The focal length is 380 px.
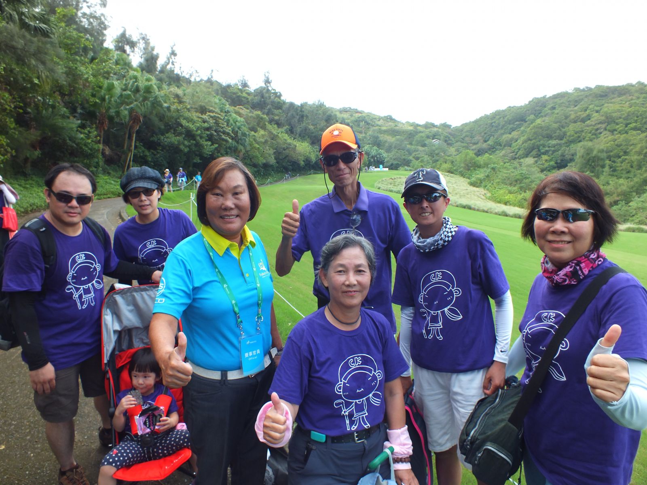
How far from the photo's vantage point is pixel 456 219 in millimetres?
25641

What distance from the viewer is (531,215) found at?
215 centimetres

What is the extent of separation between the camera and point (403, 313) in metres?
2.73

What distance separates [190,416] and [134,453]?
2.79ft

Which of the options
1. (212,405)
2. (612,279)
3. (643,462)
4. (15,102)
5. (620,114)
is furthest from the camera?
(620,114)

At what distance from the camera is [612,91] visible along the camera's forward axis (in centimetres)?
7606

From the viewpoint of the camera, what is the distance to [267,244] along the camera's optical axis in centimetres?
1285

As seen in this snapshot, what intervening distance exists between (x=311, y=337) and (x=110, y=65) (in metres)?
35.5

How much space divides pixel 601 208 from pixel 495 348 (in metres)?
1.06

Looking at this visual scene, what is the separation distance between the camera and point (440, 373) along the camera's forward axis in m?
2.51

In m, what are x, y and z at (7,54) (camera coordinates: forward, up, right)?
(14.51, 7.11, -11.92)

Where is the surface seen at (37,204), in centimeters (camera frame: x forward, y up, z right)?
(1520, 150, -1132)

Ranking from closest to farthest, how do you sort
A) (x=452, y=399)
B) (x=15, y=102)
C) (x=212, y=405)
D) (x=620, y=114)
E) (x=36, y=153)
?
(x=212, y=405)
(x=452, y=399)
(x=15, y=102)
(x=36, y=153)
(x=620, y=114)

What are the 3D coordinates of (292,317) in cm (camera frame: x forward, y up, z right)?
(612, -120, -49)

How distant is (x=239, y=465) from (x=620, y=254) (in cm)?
2089

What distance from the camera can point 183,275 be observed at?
1966mm

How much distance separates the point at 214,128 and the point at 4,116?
23.3 metres

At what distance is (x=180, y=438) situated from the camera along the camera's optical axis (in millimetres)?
2744

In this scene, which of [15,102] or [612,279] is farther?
[15,102]

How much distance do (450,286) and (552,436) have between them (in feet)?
3.03

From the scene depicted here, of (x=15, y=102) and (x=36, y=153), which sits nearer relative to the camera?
(x=15, y=102)

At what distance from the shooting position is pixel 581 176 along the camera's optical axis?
191 cm

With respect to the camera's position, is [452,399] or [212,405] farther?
[452,399]
